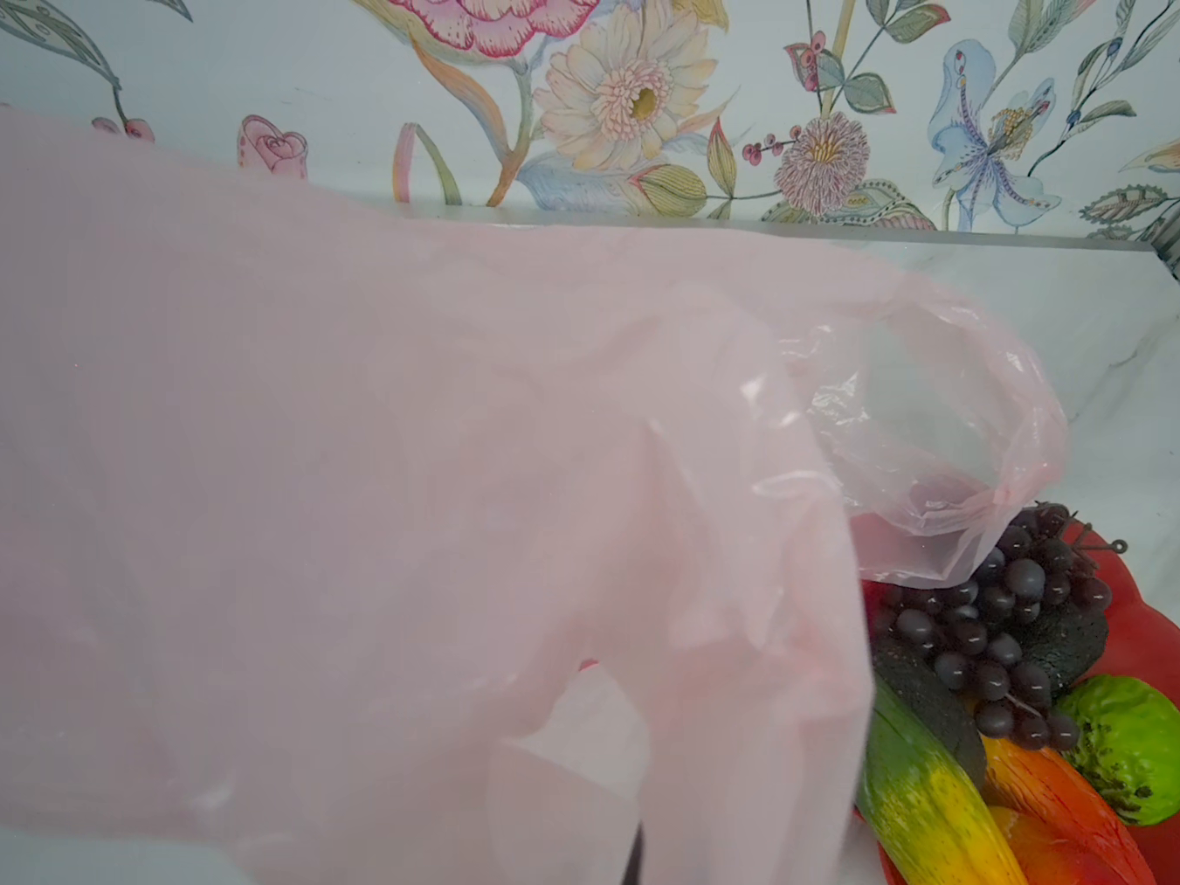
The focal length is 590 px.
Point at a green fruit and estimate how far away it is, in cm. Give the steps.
Pixel: (1134, 755)
Edge pixels: (1090, 782), (1173, 706)
Apparent size = √((1173 − 1090)² + (782 − 706)²) = 113 px
Physical size ≈ 5.4 cm
Depth = focal length × physical size ÷ apparent size = 590 × 5.4 ÷ 113 = 28.2 cm
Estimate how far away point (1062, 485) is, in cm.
45.4
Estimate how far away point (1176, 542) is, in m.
0.450
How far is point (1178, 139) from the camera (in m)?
0.595
